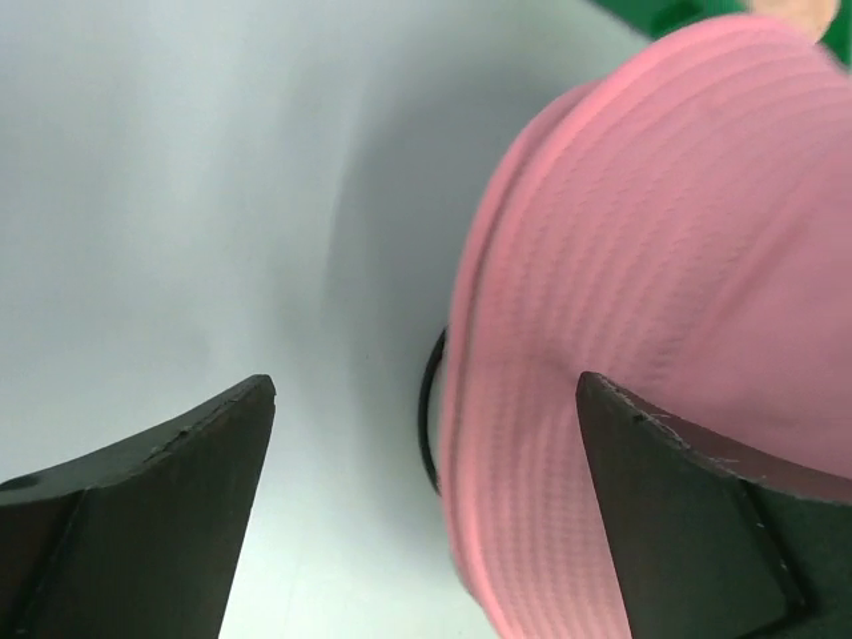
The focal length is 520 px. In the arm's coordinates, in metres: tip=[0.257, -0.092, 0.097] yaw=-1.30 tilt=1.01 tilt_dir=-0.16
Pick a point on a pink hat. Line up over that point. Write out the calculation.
Pink hat: at (658, 246)
Where the gripper would land: (421, 380)
Gap right in the picture ≈ 0.051 m
Gap up in the picture ≈ 0.038 m
Picture right, in the arm's axes = (cos(yaw), sin(yaw)) = (cos(-1.30), sin(-1.30)) = (0.267, -0.964)
Picture up, in the arm's axes = (-sin(yaw), cos(yaw)) = (0.964, 0.267)
Move = gap right · picture right + gap up · picture up = 0.051 · (0.267, -0.964) + 0.038 · (0.964, 0.267) = (0.050, -0.039) m
New position = tip + move = (0.257, -0.092) + (0.050, -0.039) = (0.307, -0.131) m
Length of the move = √(0.050² + (-0.039)²) = 0.063 m
Lined up before moving (within 0.02 m)? 0.063 ≥ 0.02, so no
